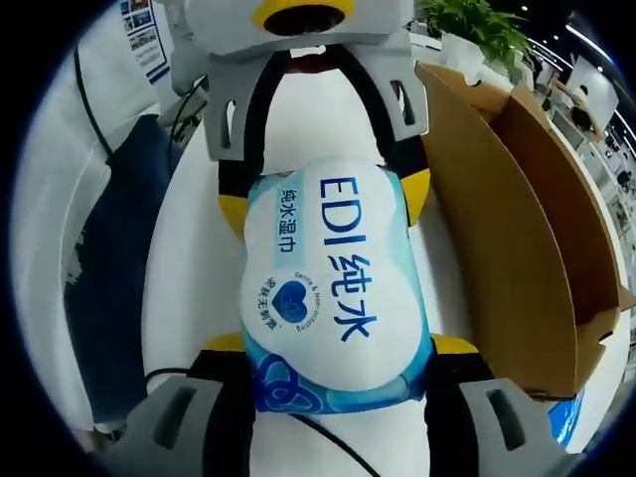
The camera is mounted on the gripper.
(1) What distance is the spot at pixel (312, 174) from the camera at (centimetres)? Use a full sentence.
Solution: From the lens, the spot at pixel (312, 174) is about 10.3 centimetres away.
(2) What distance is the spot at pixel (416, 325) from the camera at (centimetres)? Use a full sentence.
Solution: From the lens, the spot at pixel (416, 325) is about 7.0 centimetres away.
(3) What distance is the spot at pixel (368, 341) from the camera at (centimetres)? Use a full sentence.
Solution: From the lens, the spot at pixel (368, 341) is about 6.6 centimetres away.
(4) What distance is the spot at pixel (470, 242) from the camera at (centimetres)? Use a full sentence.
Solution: From the lens, the spot at pixel (470, 242) is about 13.1 centimetres away.
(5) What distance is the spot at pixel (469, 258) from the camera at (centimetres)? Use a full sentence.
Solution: From the lens, the spot at pixel (469, 258) is about 13.3 centimetres away.
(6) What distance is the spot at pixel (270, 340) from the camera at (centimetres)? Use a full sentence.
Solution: From the lens, the spot at pixel (270, 340) is about 6.9 centimetres away.
